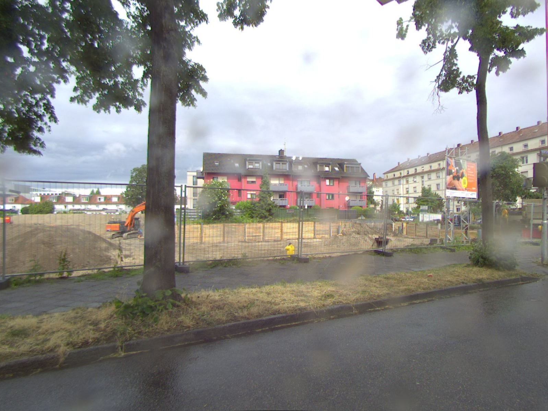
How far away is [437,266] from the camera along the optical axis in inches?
339

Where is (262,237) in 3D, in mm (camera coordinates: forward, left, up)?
(48155, 1647, -4335)

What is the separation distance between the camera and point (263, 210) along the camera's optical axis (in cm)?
5000

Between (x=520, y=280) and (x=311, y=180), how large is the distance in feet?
201

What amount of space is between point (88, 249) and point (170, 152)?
27486 mm

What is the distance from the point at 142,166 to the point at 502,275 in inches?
325

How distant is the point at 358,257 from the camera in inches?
404

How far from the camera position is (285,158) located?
6668 cm

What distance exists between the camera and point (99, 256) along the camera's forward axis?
89.4 ft

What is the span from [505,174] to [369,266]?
4772 centimetres

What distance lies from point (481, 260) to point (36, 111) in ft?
33.9

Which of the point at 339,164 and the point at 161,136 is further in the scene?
the point at 339,164

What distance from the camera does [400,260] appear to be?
9.60 m

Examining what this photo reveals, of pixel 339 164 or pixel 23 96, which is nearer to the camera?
pixel 23 96

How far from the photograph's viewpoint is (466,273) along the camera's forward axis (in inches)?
305

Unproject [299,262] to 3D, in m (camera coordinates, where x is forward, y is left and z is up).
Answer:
(9.34, -0.71, -1.51)

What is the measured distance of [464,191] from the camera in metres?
18.5

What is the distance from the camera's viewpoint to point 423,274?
7446mm

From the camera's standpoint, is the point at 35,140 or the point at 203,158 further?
the point at 203,158

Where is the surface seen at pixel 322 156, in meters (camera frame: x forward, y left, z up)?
(74.64, -10.75, 10.35)

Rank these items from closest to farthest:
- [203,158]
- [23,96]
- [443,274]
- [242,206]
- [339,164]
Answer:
[23,96] → [443,274] → [242,206] → [203,158] → [339,164]

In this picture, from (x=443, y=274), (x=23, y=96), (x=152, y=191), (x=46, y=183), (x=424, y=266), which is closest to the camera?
(x=152, y=191)

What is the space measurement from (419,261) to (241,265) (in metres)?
5.01
